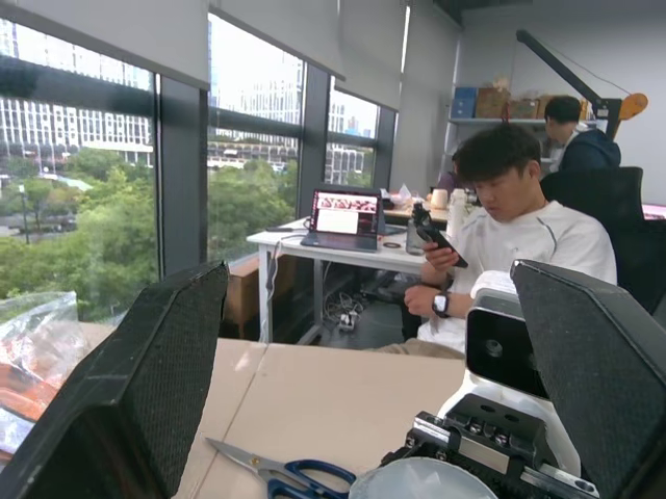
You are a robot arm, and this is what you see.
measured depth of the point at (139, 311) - 7.0 centimetres
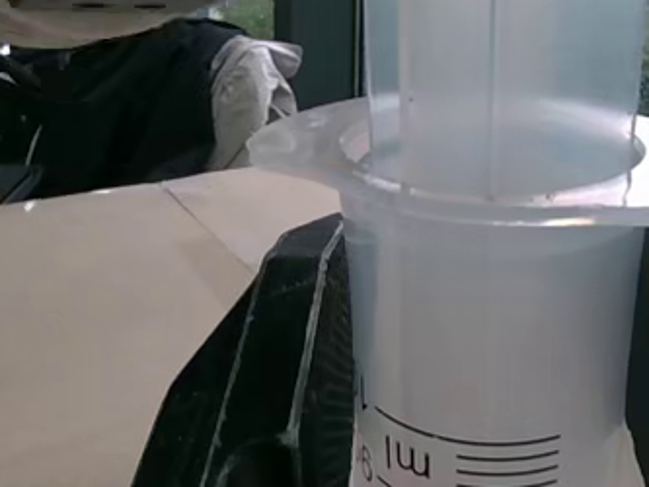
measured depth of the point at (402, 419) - 8.5 centimetres
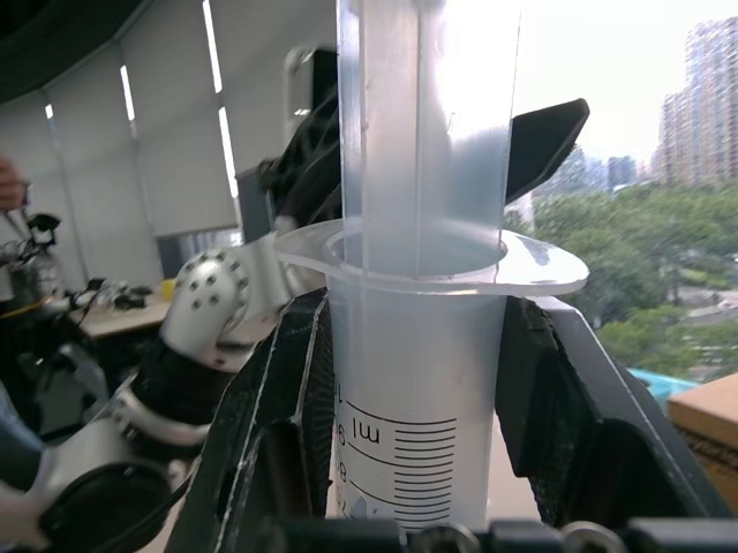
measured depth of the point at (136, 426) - 24.7 centimetres
